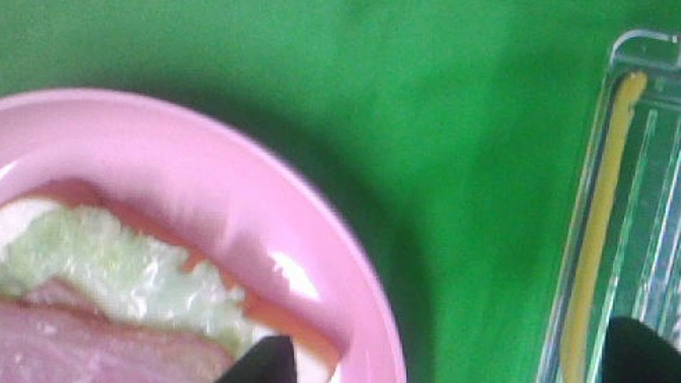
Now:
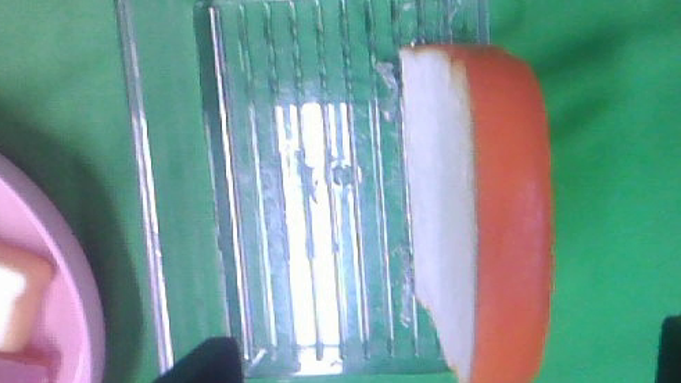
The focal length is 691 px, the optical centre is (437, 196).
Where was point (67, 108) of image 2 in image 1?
[411, 178]
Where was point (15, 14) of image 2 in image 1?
[385, 57]
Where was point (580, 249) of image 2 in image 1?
out of view
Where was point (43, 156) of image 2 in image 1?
[364, 223]
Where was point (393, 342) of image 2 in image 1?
out of view
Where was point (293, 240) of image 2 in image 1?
out of view
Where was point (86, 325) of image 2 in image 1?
out of view
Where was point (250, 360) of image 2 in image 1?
out of view
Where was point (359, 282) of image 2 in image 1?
out of view
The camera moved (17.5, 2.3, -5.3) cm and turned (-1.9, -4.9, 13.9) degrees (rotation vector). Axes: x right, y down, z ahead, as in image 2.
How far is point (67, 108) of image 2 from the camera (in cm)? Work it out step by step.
In image 1: (411, 178)
Lens distortion: small
Corrected for the turn = (411, 178) rotated by (1.9, 4.9, -13.9) degrees = (463, 155)
Parallax in x = 463 - 67 = 396 px
Pixels from centre = 463 - 437 = 26 px
Depth = (focal length × move right - pixels from centre × move ahead) / parallax = (691 × 17.5 - 26 × (-5.3)) / 396 = (12092.5 - (-137.8)) / 396 = 12230.3 / 396 = 30.9 cm
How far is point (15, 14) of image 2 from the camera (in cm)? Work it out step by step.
In image 1: (385, 57)
Lens distortion: small
Corrected for the turn = (385, 57) rotated by (1.9, 4.9, -13.9) degrees = (409, 43)
Parallax in x = 409 - 15 = 394 px
Pixels from centre = 409 - 437 = -28 px
Depth = (focal length × move right - pixels from centre × move ahead) / parallax = (691 × 17.5 - (-28) × (-5.3)) / 394 = (12092.5 - 148.4) / 394 = 11944.1 / 394 = 30.3 cm
